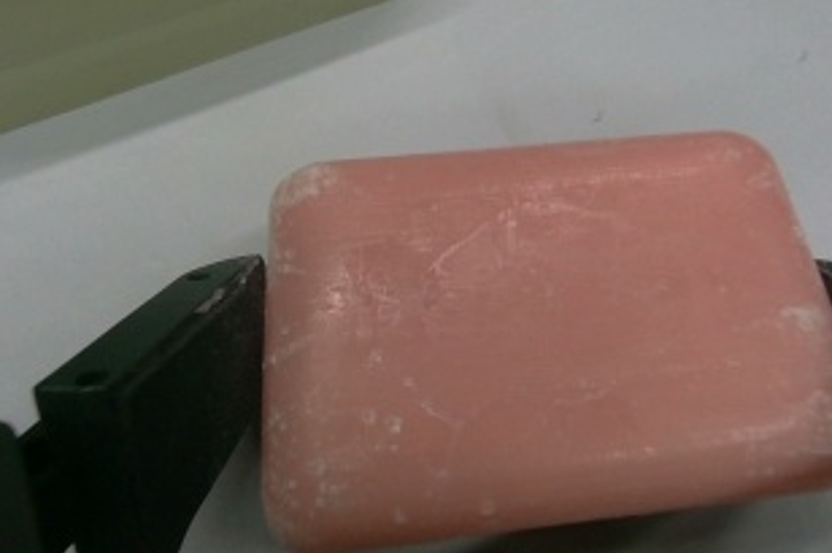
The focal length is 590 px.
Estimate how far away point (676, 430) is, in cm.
6.3
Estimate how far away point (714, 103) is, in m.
0.125
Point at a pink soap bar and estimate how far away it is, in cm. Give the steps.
Position in the image: (557, 357)
Edge pixels: (264, 365), (828, 300)
Span in pixels = √((828 - 264)² + (365 - 300)²) = 568 px
Real span ≈ 6.7 cm
Depth = focal length × real span / span in pixels = 590 × 6.7 / 568 = 7.0 cm
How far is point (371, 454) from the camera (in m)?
0.061
